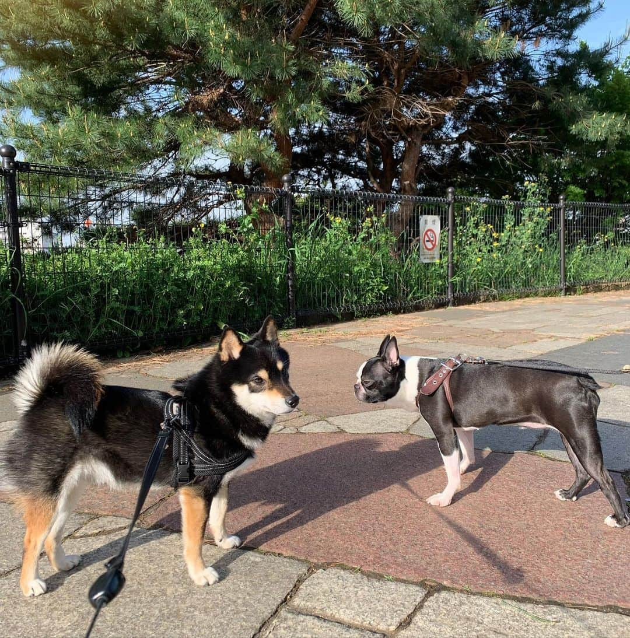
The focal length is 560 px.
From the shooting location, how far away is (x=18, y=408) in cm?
230

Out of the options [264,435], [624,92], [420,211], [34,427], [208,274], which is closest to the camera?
[34,427]

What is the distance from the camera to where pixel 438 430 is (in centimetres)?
301

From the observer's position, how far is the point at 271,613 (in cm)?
200

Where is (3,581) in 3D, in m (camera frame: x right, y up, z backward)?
(-1.25, -1.05, -2.26)

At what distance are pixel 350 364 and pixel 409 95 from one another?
28.0ft

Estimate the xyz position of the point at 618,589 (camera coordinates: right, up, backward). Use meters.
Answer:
(1.14, -1.02, -2.11)

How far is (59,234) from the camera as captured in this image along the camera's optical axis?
6234 millimetres

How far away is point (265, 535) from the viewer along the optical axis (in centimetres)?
263

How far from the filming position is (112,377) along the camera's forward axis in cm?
565

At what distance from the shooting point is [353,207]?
9.83m

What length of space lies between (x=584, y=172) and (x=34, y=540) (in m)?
18.5

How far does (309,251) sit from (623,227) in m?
11.3

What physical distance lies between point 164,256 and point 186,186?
44.5 inches

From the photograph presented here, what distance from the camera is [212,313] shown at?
735cm

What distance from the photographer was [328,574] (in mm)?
2246

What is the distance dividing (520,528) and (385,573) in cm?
78

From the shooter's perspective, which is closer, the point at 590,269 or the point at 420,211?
the point at 420,211

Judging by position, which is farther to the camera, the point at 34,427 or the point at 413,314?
the point at 413,314

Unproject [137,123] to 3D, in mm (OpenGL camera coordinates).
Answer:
(-3324, 3663, -10531)

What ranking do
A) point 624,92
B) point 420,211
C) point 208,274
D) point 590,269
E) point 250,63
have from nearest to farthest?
point 208,274, point 250,63, point 420,211, point 590,269, point 624,92

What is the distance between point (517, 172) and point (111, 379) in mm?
15663

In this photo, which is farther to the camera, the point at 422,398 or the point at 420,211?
the point at 420,211
